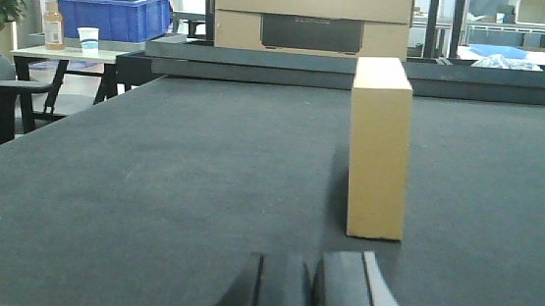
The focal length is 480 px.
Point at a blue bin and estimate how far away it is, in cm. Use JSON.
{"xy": [142, 20], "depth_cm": 187.2}
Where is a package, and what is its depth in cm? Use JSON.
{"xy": [276, 3], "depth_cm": 113.6}
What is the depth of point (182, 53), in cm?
115.8
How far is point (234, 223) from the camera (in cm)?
48.9
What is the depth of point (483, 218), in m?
0.540
